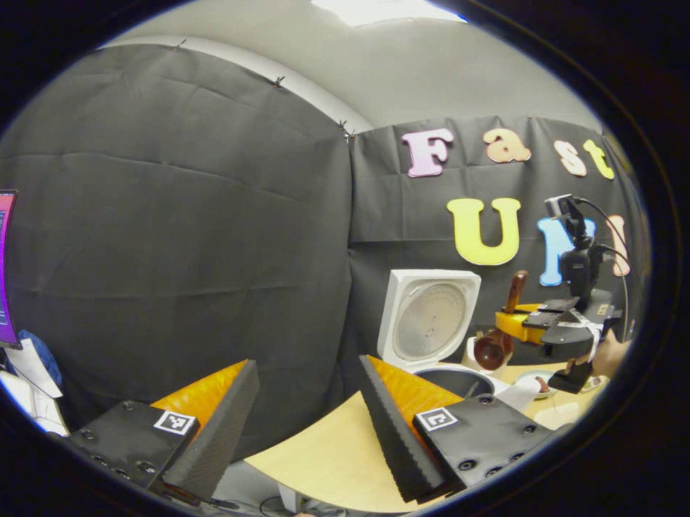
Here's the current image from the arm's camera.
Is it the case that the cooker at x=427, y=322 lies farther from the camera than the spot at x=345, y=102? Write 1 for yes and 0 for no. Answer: 0
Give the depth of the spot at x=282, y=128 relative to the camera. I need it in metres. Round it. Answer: 0.90 meters.
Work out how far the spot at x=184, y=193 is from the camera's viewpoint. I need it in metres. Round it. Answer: 0.54 meters.
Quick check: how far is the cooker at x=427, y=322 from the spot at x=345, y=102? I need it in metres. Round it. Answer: 3.19 meters.
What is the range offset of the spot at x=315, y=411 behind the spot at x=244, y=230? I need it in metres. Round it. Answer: 0.27 meters.
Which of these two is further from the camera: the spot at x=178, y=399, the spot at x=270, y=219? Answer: The spot at x=270, y=219.
